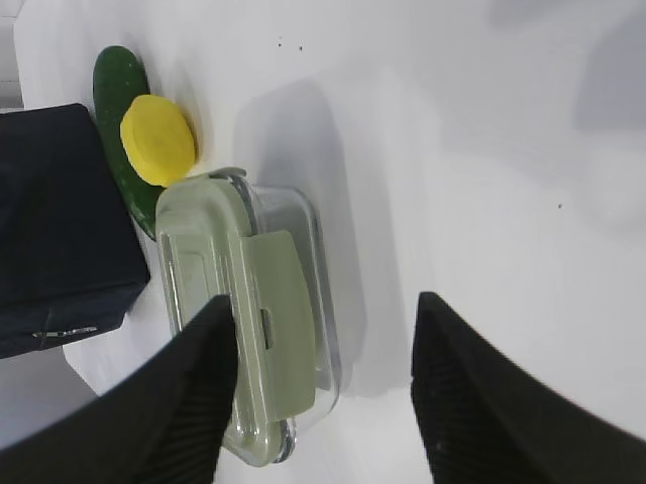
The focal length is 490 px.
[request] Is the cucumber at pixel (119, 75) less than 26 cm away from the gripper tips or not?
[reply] nope
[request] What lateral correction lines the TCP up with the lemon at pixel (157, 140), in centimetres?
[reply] 11 cm left
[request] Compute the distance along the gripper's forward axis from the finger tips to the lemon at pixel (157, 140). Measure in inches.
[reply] 9 in
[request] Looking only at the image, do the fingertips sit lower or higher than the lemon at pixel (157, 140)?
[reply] lower
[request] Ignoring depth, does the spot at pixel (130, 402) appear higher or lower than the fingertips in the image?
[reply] lower
